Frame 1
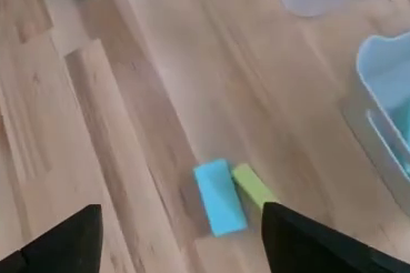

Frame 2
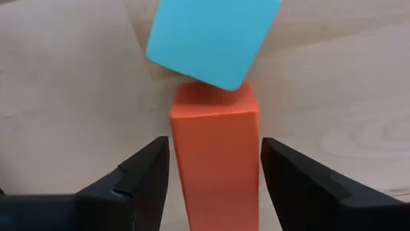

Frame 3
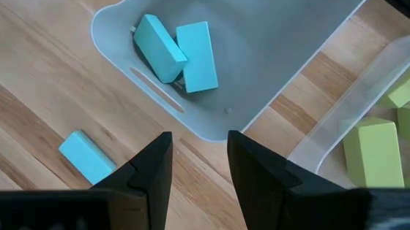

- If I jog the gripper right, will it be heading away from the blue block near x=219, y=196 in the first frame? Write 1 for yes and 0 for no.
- 0
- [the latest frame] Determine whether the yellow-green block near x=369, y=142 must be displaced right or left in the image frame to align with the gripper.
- left
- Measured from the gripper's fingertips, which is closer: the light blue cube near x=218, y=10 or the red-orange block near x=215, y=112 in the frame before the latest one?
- the red-orange block
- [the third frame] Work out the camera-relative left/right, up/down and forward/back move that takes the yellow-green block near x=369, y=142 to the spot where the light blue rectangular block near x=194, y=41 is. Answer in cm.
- 15.0 cm left, then 8.9 cm up, then 1.2 cm forward
